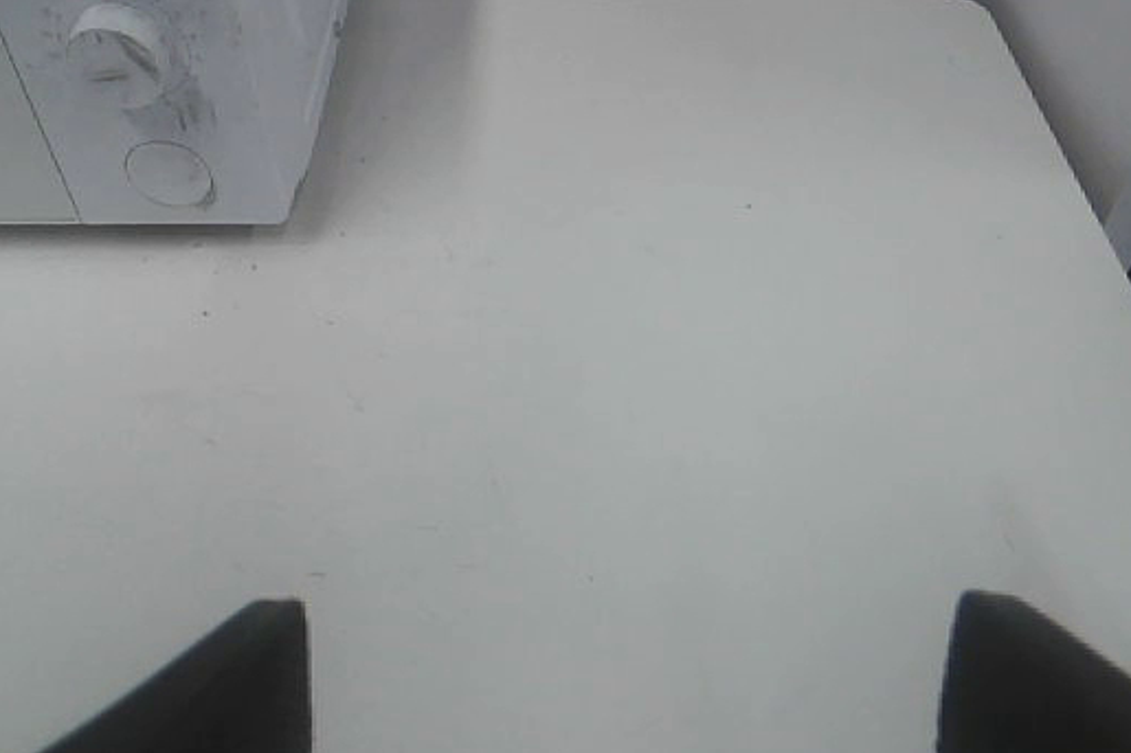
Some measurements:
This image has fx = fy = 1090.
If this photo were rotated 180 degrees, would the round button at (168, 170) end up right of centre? Yes.
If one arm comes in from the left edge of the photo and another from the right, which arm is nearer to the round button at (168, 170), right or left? Left.
